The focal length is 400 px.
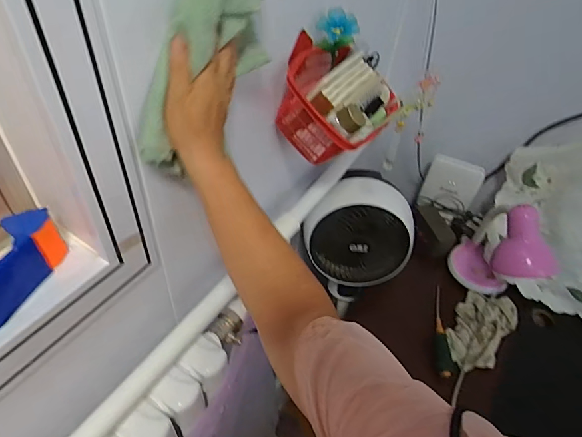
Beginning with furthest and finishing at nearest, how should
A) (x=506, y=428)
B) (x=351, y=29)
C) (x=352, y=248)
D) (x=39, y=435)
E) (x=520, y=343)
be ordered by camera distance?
1. (x=506, y=428)
2. (x=520, y=343)
3. (x=352, y=248)
4. (x=351, y=29)
5. (x=39, y=435)

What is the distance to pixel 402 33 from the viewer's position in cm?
96.7

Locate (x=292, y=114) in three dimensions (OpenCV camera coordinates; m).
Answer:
(0.002, -0.155, 0.606)

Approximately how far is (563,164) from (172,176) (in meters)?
0.827

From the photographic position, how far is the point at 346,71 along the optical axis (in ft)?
1.985

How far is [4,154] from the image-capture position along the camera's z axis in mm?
422

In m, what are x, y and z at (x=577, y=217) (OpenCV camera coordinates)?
(0.642, -0.002, 0.906)

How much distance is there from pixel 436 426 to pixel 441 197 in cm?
92.5

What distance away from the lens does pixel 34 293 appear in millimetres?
421

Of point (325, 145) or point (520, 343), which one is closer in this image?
point (325, 145)

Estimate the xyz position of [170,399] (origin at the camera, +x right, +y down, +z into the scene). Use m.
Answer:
(-0.169, 0.254, 0.568)

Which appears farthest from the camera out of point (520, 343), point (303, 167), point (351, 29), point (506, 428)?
point (506, 428)

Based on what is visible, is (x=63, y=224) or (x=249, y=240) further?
(x=63, y=224)

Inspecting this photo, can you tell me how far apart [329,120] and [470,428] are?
416 millimetres

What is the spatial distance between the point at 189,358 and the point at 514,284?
746 millimetres

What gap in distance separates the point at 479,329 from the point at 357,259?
0.292 metres

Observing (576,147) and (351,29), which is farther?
(576,147)

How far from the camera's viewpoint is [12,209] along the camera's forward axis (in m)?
0.453

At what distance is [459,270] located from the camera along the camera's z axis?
96.9 cm

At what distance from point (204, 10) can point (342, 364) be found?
0.342m

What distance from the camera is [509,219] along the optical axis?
78.7 centimetres

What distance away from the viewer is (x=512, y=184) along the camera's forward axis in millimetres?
979

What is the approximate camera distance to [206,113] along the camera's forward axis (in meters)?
0.409
